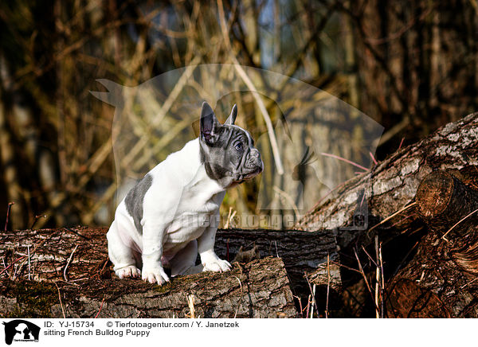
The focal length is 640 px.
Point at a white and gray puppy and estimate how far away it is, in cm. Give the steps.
Location: (182, 204)
Opposite edges: (124, 277), (239, 127)
Size in pixels = √((239 - 124)² + (277 - 127)²) = 189 px
Physical size ≈ 29.0 cm
Depth = focal length × physical size / size in pixels = 640 × 29.0 / 189 = 98.2 cm
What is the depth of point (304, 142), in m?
1.298
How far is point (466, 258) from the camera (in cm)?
114.7
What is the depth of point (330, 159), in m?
1.314
